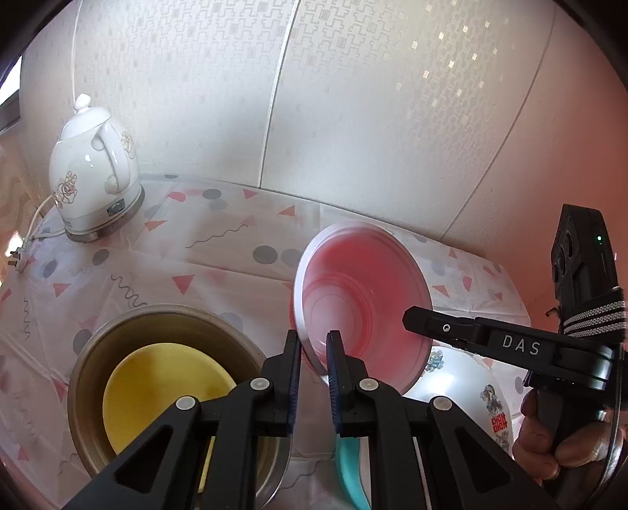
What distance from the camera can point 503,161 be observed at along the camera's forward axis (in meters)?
0.31

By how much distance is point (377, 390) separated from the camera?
0.07 metres

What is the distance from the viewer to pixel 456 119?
0.27m

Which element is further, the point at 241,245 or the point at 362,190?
the point at 362,190

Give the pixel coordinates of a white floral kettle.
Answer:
(93, 173)

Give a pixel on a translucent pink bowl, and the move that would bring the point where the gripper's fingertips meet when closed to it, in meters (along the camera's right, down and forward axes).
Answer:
(365, 306), offset (0.044, -0.008, 0.064)

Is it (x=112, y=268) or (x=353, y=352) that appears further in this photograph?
(x=112, y=268)

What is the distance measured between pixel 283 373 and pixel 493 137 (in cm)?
47.3

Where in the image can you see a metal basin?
(129, 333)

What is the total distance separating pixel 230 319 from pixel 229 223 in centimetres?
14.5

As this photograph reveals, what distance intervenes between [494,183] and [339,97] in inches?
13.47

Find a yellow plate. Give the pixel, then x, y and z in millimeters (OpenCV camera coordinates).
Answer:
[157,384], at (-121, 86, 146)

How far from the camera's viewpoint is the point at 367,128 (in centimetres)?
30.6

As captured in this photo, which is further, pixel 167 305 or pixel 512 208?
pixel 512 208

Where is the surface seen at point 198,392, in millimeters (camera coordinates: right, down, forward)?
(-86, 89, 152)

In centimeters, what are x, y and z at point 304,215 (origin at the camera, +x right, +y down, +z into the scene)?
(-1.2, -8.8, 35.7)

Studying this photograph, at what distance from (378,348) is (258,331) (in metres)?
0.12

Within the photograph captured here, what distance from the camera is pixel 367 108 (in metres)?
0.28

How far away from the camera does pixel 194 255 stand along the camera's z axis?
0.27 meters

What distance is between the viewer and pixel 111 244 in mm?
239

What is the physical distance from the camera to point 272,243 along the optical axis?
308 millimetres
